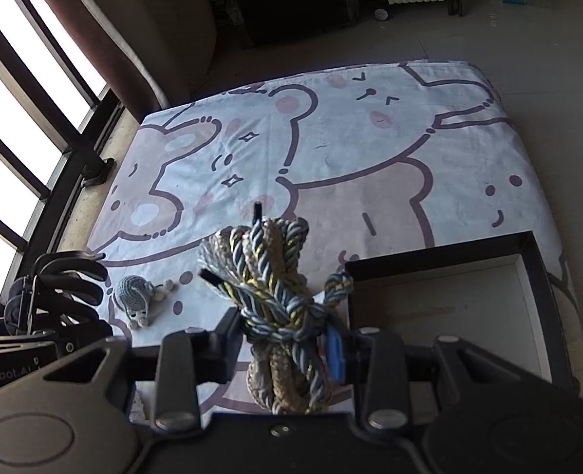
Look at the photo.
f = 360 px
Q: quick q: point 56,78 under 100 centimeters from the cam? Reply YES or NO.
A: YES
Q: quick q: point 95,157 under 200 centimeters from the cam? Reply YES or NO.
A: YES
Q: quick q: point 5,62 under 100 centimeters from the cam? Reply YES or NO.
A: YES
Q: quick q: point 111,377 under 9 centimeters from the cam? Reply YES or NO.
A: YES
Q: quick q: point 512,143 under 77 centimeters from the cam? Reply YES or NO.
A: YES
